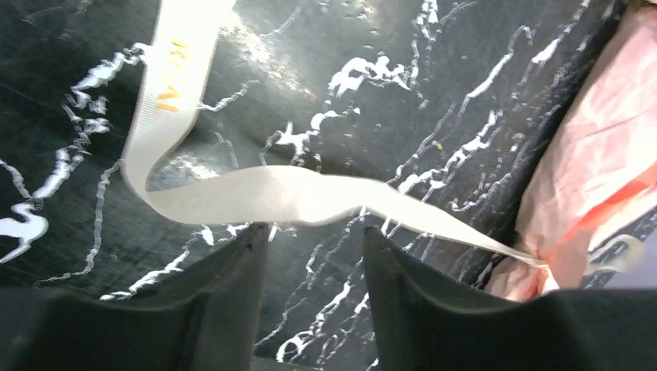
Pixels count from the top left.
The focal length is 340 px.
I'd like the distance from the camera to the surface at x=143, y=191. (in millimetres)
approx. 172 millimetres
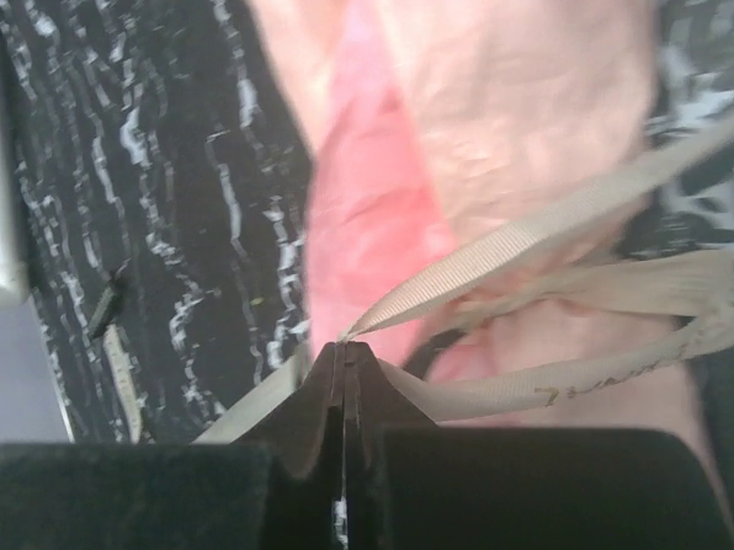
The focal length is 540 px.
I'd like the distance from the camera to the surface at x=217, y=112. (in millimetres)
approx. 337 millimetres
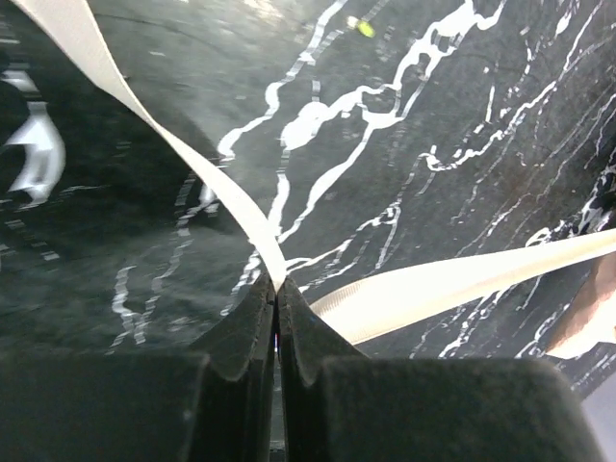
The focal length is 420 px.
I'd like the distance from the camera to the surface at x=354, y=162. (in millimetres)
approx. 176 millimetres
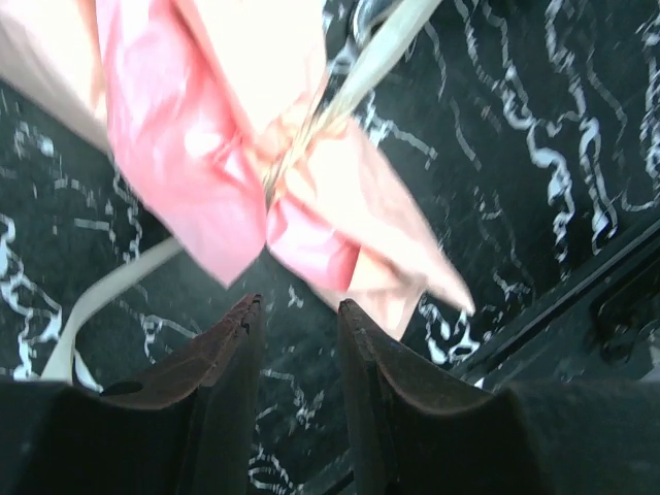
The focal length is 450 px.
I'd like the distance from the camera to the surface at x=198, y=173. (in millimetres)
approx. 192 millimetres
